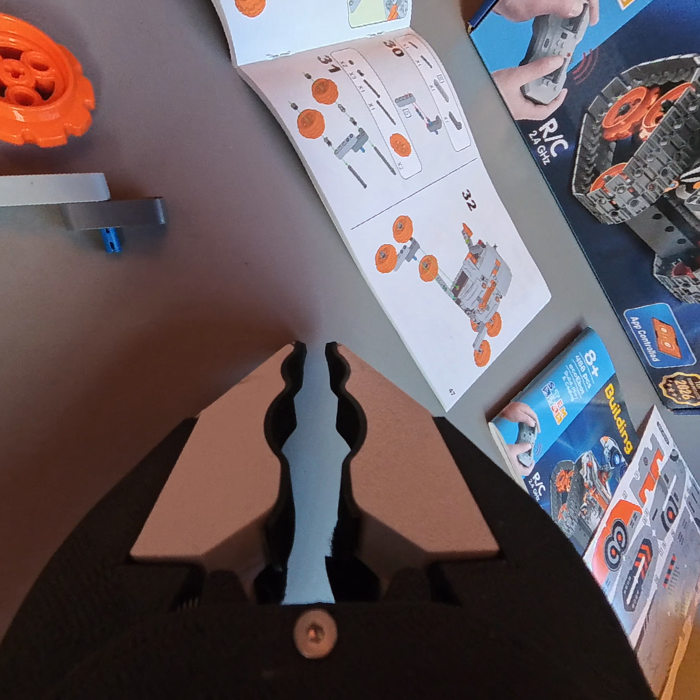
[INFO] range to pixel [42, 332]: 4.3in.
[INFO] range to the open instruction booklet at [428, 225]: 8.2in.
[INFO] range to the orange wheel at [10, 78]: 4.4in.
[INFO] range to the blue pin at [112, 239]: 4.8in.
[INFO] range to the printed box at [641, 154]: 9.4in.
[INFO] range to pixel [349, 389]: 4.2in.
